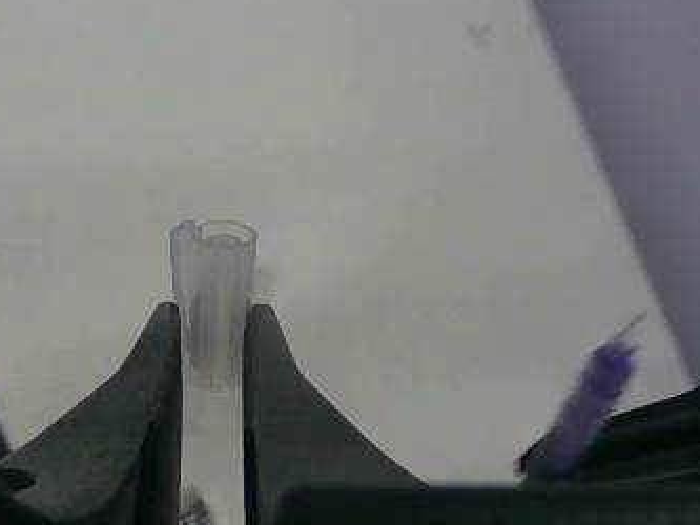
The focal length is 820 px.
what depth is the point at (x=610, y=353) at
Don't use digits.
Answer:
Eighteen centimetres.
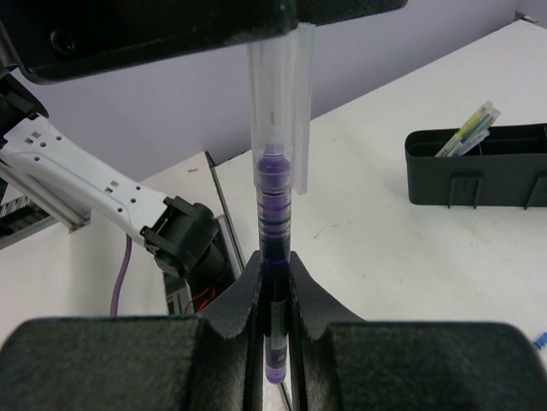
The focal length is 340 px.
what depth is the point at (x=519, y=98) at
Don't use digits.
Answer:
Fifty-six centimetres.
